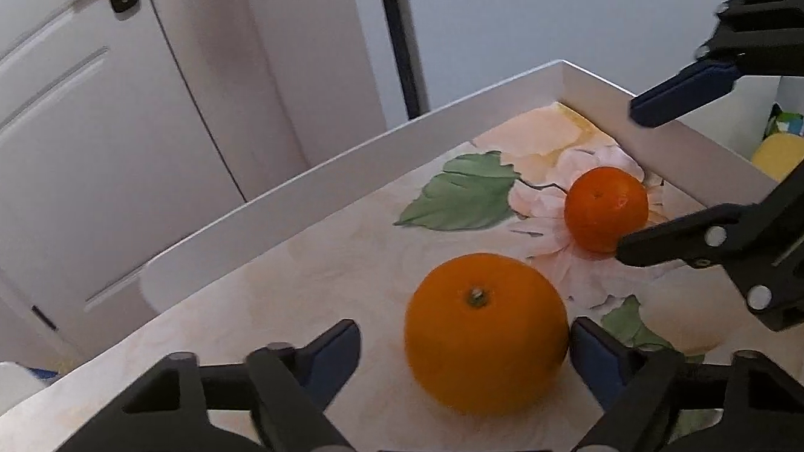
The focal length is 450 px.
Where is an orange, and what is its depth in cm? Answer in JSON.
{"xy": [485, 332], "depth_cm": 13.6}
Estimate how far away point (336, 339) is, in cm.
12.5
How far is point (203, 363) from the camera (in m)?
0.182
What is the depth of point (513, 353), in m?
0.135
